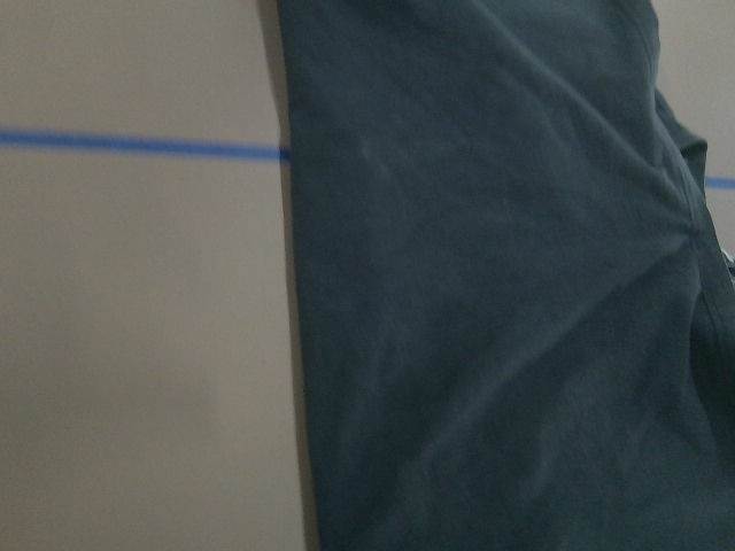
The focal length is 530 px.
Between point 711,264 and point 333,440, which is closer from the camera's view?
point 333,440

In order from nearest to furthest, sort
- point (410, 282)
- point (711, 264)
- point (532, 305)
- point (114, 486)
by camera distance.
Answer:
point (114, 486)
point (410, 282)
point (532, 305)
point (711, 264)

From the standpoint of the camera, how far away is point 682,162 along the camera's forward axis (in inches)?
16.90

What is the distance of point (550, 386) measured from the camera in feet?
1.098

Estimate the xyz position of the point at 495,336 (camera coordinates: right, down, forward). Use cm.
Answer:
(7.8, 3.6, 32.7)

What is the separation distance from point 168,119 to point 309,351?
0.528ft

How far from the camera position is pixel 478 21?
376mm

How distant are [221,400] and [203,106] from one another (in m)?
0.177

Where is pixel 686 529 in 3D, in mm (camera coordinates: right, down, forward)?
(204, 161, 340)

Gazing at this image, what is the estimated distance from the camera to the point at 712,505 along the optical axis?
0.355 meters

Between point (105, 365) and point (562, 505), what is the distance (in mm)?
266

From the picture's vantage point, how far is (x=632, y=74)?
1.424ft

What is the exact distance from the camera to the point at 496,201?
14.19 inches

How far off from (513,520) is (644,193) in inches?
10.24

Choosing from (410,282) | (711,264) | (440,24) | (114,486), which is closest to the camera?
(114,486)

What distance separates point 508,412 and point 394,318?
0.090 meters

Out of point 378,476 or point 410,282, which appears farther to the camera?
point 410,282

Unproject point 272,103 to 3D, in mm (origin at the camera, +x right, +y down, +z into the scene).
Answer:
(-61, -112, 342)

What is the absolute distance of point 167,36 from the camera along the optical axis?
332 millimetres

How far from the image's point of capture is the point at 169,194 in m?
0.303

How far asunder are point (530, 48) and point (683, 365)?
0.844 ft

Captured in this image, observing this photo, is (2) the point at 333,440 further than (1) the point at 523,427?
No

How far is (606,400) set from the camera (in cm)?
34.7
